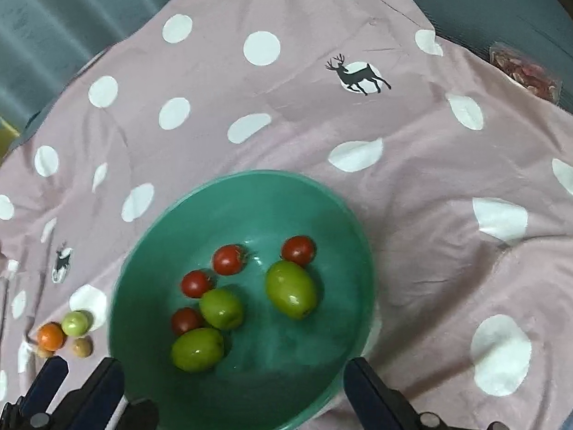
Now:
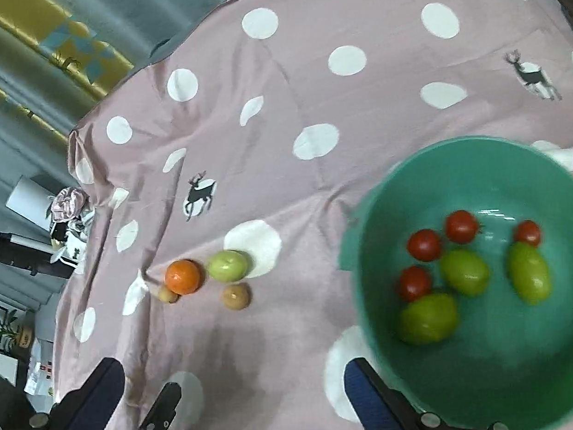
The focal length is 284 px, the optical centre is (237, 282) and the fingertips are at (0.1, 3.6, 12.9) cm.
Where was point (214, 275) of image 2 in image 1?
[68, 333]
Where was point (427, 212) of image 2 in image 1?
[200, 252]
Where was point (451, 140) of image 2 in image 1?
[203, 186]
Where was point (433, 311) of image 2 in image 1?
[189, 345]
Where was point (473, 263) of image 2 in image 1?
[220, 297]
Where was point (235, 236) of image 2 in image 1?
[76, 298]
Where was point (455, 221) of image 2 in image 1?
[220, 256]
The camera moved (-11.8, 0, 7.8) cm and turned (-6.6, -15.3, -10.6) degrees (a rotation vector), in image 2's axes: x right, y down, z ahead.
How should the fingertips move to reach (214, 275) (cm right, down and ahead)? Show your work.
Match in image 1: (68, 333)
Lens distortion: too large to triangulate
Depth by eye ~ 31.3 cm
Right of the camera = (x - centre x) * depth / focal length = (214 - 237) * 31.3 / 284 = -2.5 cm
Down from the camera = (y - centre y) * depth / focal length = (275 - 282) * 31.3 / 284 = -0.8 cm
From the fingertips = (right, down, depth) - fingertips = (-2.5, -0.8, 31.3) - (0.1, 3.6, 12.9) = (-2.6, -4.4, 18.4) cm
Would closing now pinch that exact spot? no
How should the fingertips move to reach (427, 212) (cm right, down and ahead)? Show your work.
Match in image 1: (200, 252)
Lens distortion: too large to triangulate
Depth by eye ~ 19.4 cm
Right of the camera ~ 15.9 cm
Down from the camera ~ -5.9 cm
From the fingertips = (right, down, depth) - fingertips = (15.9, -5.9, 19.4) - (0.1, 3.6, 12.9) = (15.8, -9.5, 6.5) cm
Would closing now pinch that exact spot? no
